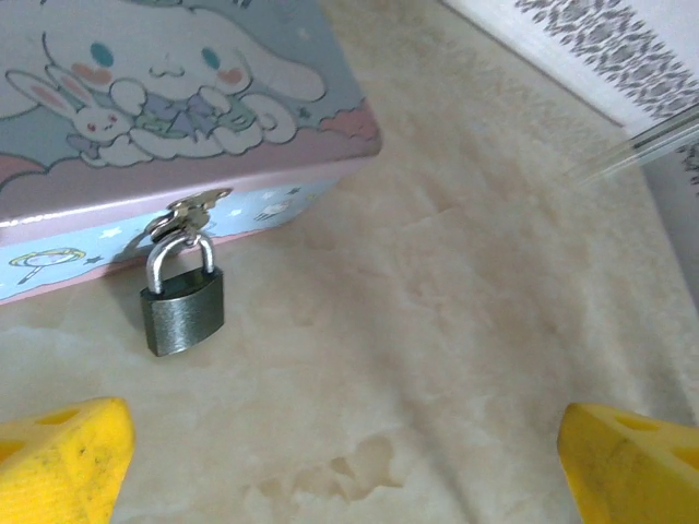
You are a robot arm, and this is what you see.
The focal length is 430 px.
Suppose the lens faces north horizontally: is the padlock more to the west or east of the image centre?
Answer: west
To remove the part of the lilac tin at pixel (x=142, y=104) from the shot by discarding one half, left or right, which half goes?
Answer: left
